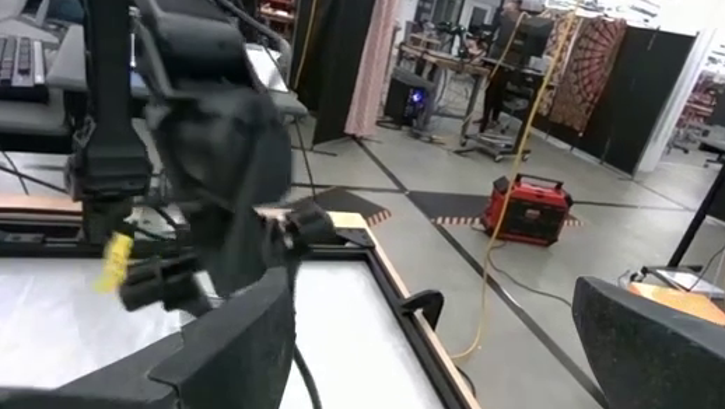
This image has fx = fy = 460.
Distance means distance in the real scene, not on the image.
### Tell me how far it is between point x=718, y=123 and point x=328, y=67. No need to be exact.
About 2.6 m apart.

### How far away from the viewer does point x=612, y=202 sit? No need to be exact.
Around 4.0 m.

### Identify the one closer to the camera: point x=455, y=150 or point x=328, y=67.
Going with point x=328, y=67.

### For the log: distance between point x=612, y=202 and point x=419, y=406? No need to be exact.
Roughly 4.2 m.

